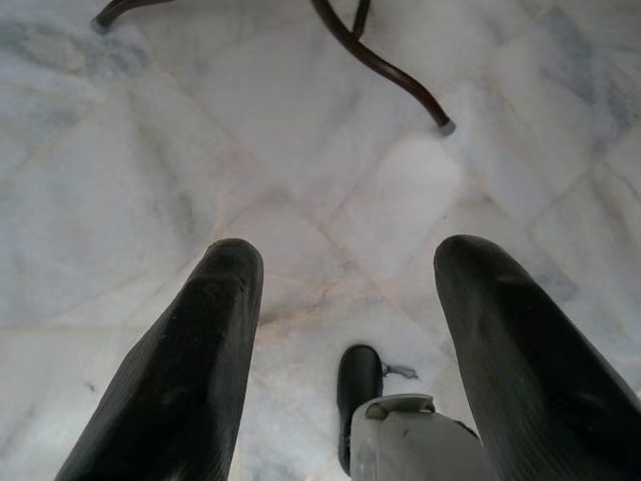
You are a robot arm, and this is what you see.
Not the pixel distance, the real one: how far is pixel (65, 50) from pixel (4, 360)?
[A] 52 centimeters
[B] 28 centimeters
[A]
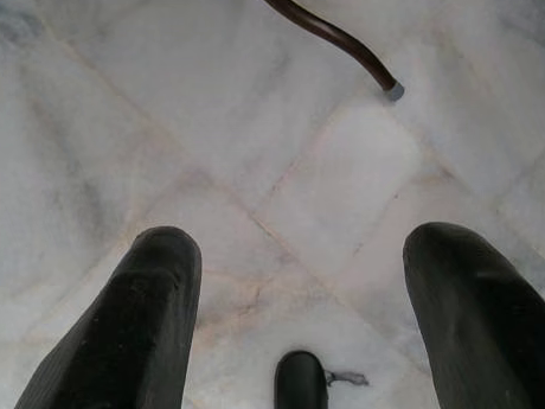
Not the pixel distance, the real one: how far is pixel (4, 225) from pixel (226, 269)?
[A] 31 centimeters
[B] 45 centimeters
[A]
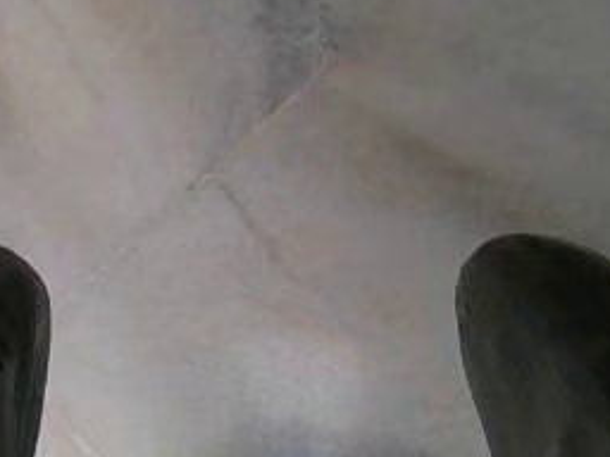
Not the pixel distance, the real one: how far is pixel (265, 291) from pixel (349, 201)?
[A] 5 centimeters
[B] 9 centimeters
[B]
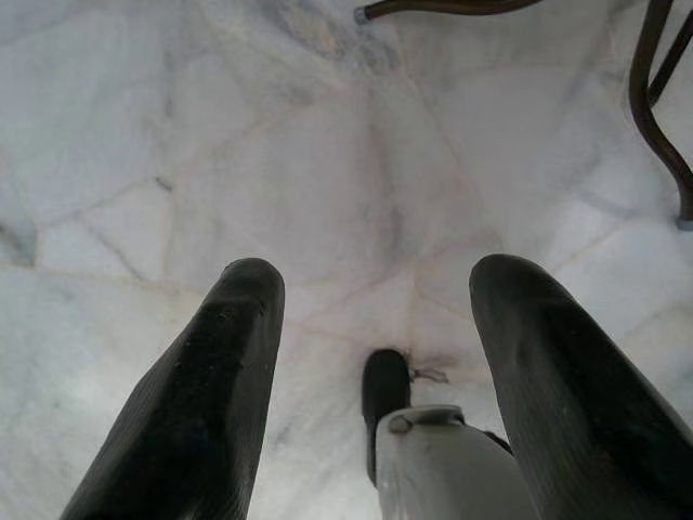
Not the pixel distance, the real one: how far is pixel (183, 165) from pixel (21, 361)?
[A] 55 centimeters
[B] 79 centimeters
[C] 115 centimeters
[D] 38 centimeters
[D]
